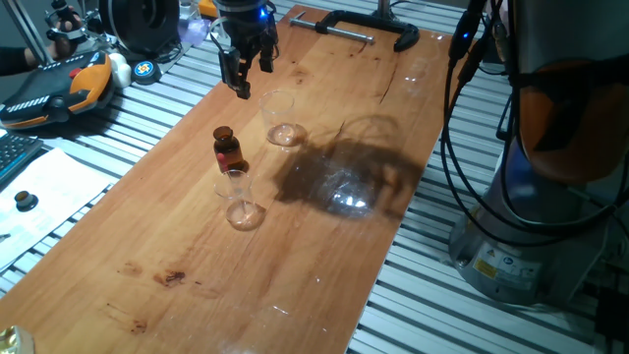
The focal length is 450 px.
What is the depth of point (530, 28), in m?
0.467
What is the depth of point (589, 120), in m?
0.455
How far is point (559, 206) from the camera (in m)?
0.534
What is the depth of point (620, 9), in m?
0.418
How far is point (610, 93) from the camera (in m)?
0.442
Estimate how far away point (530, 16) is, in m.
0.463
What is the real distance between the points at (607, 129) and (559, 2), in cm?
13.5
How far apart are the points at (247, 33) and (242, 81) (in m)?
0.082
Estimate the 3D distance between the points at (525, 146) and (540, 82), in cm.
7.6
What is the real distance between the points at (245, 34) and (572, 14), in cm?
46.1
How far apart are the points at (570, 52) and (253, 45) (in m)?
0.474
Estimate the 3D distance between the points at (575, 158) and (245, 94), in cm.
52.3
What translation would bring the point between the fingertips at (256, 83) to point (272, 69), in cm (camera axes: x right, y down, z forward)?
2.9, -2.9, 1.7
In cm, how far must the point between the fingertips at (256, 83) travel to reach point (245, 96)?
4.9
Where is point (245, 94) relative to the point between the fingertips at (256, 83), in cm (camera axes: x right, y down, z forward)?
-1.4, 2.9, -3.9
